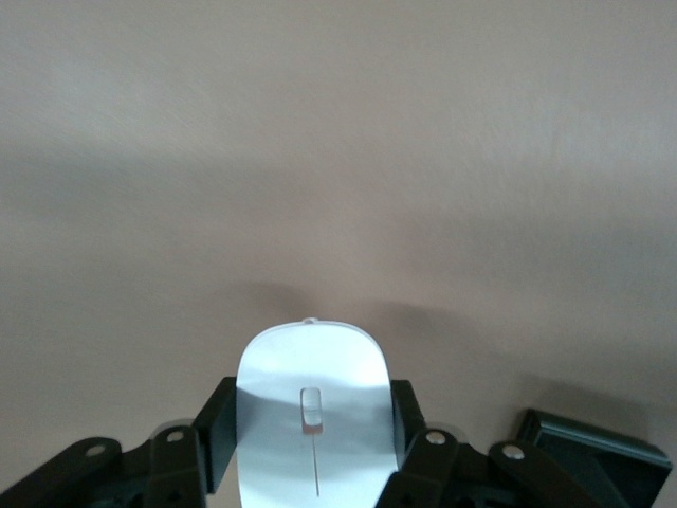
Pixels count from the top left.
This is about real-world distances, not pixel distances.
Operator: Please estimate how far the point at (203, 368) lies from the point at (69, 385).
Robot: 7.7 centimetres
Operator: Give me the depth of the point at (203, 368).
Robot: 22.0 centimetres
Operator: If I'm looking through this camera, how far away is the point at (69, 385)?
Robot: 22.5 centimetres
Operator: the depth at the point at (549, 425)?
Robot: 20.9 centimetres
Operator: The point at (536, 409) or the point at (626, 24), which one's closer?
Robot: The point at (626, 24)
